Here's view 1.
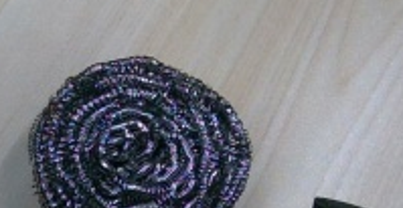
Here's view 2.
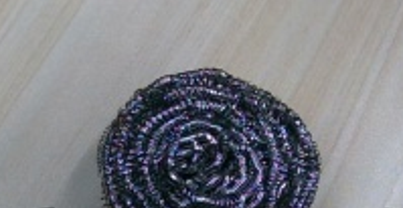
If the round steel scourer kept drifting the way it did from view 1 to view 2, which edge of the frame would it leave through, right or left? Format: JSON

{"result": "right"}

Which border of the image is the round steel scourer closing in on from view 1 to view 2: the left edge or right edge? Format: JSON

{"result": "right edge"}

